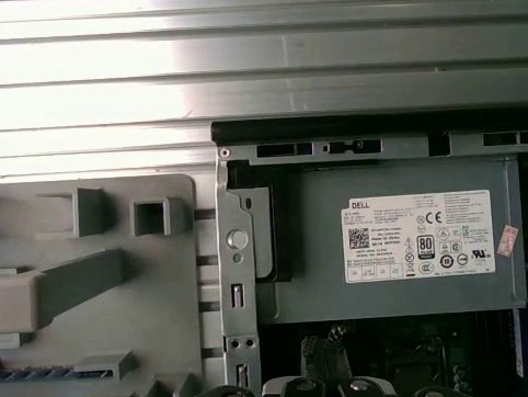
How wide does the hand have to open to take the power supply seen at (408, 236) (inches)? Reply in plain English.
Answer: From the image, the width of the power supply seen at (408, 236) is estimated at 3.1 in.
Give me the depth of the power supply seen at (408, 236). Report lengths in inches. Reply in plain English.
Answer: In this image, the depth of the power supply seen at (408, 236) is roughly 8.7 in.
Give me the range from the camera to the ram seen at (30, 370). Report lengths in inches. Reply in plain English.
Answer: Looking through the camera, the ram seen at (30, 370) is about 14.1 in away.
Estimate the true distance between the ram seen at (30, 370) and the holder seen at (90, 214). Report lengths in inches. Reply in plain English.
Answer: The straight-line distance between the ram seen at (30, 370) and the holder seen at (90, 214) is 5.6 in.
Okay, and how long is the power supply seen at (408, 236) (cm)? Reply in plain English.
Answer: The object referred to as the power supply seen at (408, 236) is roughly 13.4 cm long.
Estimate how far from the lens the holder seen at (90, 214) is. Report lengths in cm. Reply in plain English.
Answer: In camera coordinates, the holder seen at (90, 214) has a depth of 34.8 cm.
